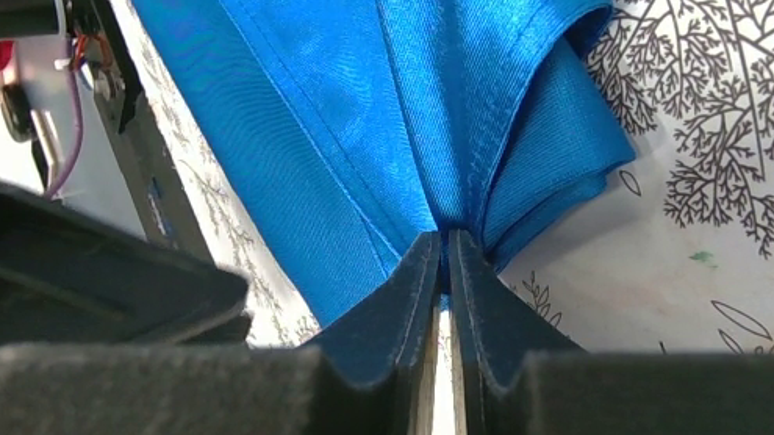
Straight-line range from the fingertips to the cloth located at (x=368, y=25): 5.7 centimeters.
